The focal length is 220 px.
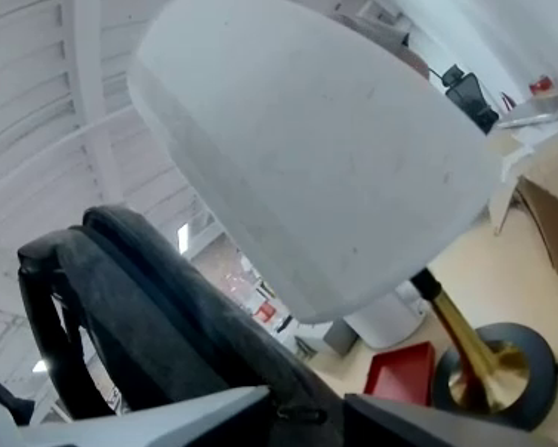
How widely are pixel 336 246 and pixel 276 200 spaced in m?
0.027

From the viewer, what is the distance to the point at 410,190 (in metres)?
0.065

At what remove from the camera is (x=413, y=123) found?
67 millimetres

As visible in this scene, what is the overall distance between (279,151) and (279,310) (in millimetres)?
1004

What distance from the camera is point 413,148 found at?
0.066m

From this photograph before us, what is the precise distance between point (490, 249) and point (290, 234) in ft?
1.330

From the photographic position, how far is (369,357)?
31.5cm

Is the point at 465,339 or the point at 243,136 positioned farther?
the point at 465,339

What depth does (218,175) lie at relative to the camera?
0.310 ft

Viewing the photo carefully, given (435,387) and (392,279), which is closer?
(392,279)

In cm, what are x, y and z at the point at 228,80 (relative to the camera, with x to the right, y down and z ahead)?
(-2.0, -5.7, 8.6)

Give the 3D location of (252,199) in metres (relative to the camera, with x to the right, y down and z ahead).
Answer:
(-0.010, -0.009, 0.088)

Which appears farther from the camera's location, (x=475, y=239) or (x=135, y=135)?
(x=135, y=135)

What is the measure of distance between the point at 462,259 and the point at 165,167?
381.7 cm

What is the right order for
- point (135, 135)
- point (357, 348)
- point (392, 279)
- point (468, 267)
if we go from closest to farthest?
point (392, 279) → point (468, 267) → point (357, 348) → point (135, 135)

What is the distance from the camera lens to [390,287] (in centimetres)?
6.7

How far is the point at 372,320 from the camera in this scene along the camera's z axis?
298mm

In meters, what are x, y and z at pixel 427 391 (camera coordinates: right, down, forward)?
(0.170, 0.187, 0.173)

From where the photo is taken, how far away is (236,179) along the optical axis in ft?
0.294

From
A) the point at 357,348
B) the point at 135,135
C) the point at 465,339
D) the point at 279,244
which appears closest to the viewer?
the point at 279,244

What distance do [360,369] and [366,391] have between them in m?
0.064

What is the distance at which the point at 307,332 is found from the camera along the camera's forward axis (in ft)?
1.490

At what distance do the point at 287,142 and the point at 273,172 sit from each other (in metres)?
0.011
